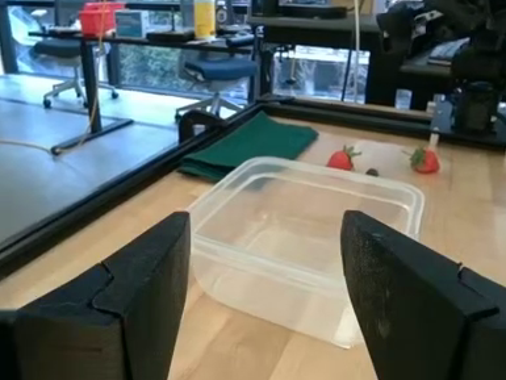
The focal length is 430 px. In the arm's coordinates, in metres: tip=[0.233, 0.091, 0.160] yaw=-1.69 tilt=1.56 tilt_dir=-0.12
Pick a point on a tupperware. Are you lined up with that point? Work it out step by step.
Tupperware: pixel (312, 214)
Spot straight below the gripper: below the image
Gap right in the image ≈ 0.078 m
Gap up in the image ≈ 0.296 m
Image right, in the arm's axes = (cos(yaw), sin(yaw)) = (cos(-1.69), sin(-1.69)) = (-0.119, -0.993)
Image up, in the arm's axes = (-sin(yaw), cos(yaw)) = (0.993, -0.119)
Move = gap right * image right + gap up * image up = 0.078 * (-0.119, -0.993) + 0.296 * (0.993, -0.119) = (0.285, -0.113) m
Target = tip + move = (0.233, 0.091) + (0.285, -0.113) = (0.518, -0.022) m
Length of the move = sqrt(0.285^2 + (-0.113)^2) = 0.307 m
Lined up (within 0.02 m)? 0.307 >= 0.02, so no
